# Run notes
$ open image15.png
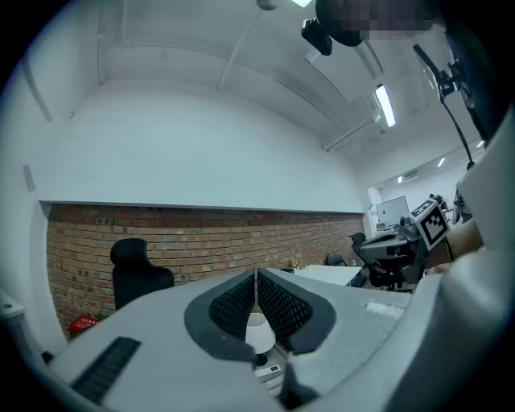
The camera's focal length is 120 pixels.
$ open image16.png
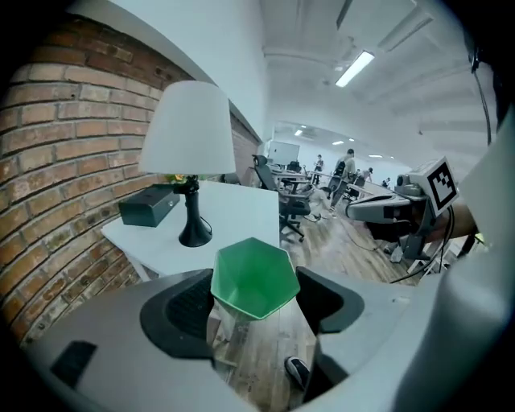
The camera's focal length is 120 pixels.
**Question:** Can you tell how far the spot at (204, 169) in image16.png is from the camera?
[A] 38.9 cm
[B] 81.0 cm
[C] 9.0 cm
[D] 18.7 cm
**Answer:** D

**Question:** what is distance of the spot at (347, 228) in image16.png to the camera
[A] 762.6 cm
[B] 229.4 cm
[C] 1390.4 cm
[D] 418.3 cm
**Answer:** B

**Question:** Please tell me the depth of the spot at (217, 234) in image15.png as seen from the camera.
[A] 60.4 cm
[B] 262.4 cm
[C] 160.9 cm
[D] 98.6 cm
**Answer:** D

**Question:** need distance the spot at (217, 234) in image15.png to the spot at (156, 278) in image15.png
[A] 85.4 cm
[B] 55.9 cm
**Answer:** B

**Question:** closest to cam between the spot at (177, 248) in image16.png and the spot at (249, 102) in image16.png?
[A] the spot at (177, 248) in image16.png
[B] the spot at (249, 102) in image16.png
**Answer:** A

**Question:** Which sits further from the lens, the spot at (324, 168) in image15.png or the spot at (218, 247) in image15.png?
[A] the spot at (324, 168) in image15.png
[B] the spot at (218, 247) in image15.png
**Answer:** A

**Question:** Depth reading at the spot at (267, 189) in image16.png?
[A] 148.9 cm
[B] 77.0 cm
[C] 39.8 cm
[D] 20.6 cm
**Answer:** A

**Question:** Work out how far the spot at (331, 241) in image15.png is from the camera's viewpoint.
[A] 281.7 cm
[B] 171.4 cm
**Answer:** B

